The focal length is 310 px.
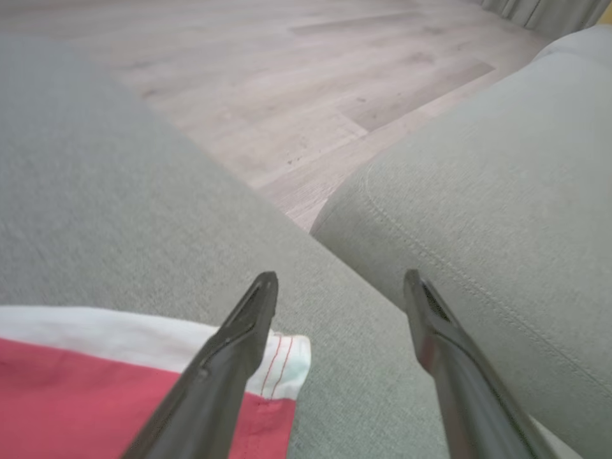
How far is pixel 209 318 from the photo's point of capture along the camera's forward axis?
7.13 inches

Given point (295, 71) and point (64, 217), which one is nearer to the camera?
point (64, 217)

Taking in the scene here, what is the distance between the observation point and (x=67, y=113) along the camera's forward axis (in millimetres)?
293

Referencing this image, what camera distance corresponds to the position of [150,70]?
42.96 inches

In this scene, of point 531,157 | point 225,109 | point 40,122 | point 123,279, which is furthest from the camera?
point 225,109

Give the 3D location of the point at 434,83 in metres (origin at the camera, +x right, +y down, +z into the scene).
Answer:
(0.567, -0.643, 1.383)

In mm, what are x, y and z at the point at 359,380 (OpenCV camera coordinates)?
(31, 87, 173)

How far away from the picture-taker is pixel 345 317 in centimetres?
20.5

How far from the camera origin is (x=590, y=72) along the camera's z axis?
72.2cm

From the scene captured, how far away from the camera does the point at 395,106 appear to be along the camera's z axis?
3.914ft

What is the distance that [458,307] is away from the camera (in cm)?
28.8

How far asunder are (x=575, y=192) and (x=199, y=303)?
16.86 inches

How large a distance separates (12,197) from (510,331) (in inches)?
15.65

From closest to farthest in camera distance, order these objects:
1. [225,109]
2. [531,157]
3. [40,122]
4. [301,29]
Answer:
[40,122]
[531,157]
[225,109]
[301,29]

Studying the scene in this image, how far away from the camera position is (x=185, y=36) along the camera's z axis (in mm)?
1272

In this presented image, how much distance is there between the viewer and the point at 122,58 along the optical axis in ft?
3.645

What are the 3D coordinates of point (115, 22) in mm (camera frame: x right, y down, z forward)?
(-703, -766, 1259)

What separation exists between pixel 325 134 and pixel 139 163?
808 mm

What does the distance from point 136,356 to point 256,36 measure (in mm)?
1511

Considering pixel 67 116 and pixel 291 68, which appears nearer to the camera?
pixel 67 116

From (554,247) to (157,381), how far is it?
0.356 m

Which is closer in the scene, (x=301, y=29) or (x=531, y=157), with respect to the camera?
(x=531, y=157)

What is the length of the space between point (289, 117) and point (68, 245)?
927mm
